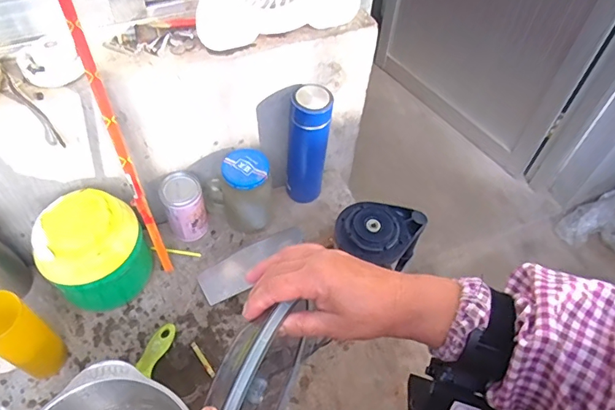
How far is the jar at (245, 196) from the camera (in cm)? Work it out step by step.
Edge pixels: (243, 147), (249, 233)
Actual span ≈ 14.6 cm
Span in pixels = √((249 − 243)² + (233 − 147)²) = 86 px
Focal length ≈ 470 px
Depth = focal length × actual span / span in pixels = 470 × 14.6 / 86 = 79.8 cm
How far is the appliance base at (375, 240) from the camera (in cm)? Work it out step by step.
Edge pixels: (336, 218), (416, 244)
Actual span ≈ 12.3 cm
Span in pixels = √((416 − 336)² + (244 − 218)²) = 84 px
Depth = focal length × actual span / span in pixels = 470 × 12.3 / 84 = 68.8 cm
